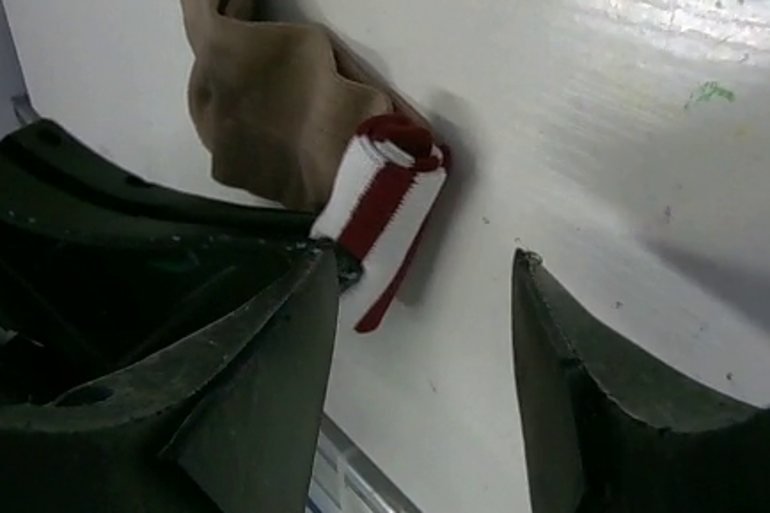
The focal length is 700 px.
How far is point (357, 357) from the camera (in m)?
0.285
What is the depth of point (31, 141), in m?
0.226
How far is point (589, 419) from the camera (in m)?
0.068
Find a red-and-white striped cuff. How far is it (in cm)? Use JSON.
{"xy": [394, 165], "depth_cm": 18.8}
